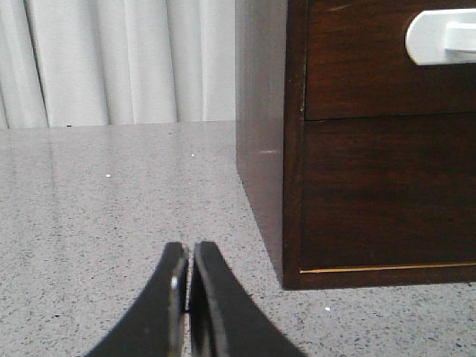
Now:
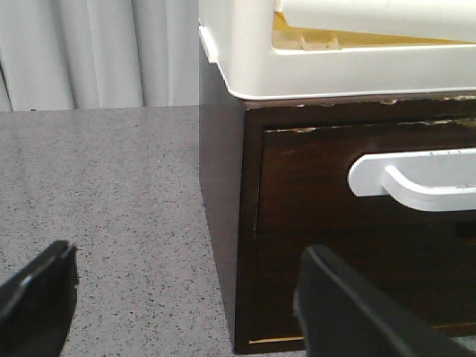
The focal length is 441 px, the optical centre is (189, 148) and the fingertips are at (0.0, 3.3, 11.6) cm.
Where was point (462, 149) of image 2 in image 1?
out of view
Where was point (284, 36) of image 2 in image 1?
out of view
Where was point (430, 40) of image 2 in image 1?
out of view
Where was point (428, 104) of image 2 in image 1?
out of view
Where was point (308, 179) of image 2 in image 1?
[361, 45]
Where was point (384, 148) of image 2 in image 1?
[444, 4]
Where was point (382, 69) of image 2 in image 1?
out of view
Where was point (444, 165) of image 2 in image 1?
out of view
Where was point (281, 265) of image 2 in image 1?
[335, 161]
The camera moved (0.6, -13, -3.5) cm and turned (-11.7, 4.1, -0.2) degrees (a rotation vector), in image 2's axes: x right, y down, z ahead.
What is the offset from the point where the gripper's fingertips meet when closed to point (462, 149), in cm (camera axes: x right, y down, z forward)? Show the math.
Match in image 1: out of view, so can't triangulate
Depth ≈ 27.7 cm
Right of the camera ≈ 16.9 cm
Down from the camera ≈ 0.1 cm
Offset = (right, down, depth) - fingertips = (16.9, 0.1, 27.7) - (0.0, 3.3, 11.6) = (16.9, -3.2, 16.1) cm
Between the fingers? no
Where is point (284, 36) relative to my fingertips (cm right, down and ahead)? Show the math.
Match in image 1: out of view, so can't triangulate
Depth ≈ 25.6 cm
Right of the camera = (x - centre x) × depth / focal length = (284 - 189) × 25.6 / 441 = 5.5 cm
Down from the camera = (y - centre y) × depth / focal length = (36 - 148) × 25.6 / 441 = -6.5 cm
Offset = (right, down, depth) - fingertips = (5.5, -6.5, 25.6) - (0.0, 3.3, 11.6) = (5.5, -9.8, 14.0) cm
Between the fingers? no
